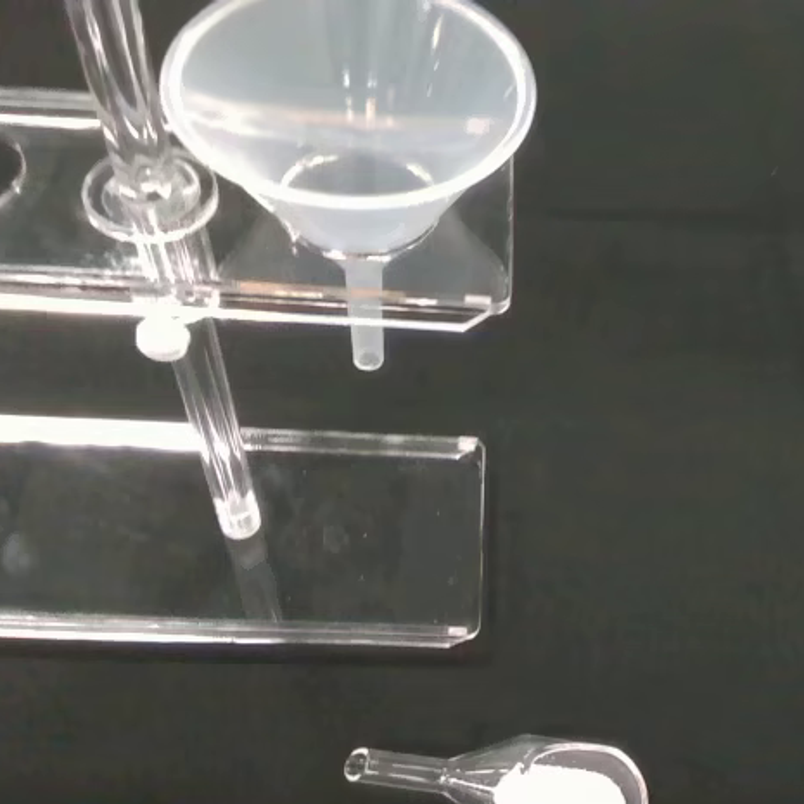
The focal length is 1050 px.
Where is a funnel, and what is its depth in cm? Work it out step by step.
Pixel: (529, 782)
Endpoints: (353, 782), (644, 782)
Size in pixels = 644 - 353 = 291 px
Actual size ≈ 10.3 cm
Depth = focal length × actual size / size in pixels = 1050 × 10.3 / 291 = 37.2 cm
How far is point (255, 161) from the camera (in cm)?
26.3
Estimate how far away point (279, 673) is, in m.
0.400
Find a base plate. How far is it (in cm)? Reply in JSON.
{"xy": [95, 543], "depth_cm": 42.5}
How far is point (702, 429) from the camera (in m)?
0.489
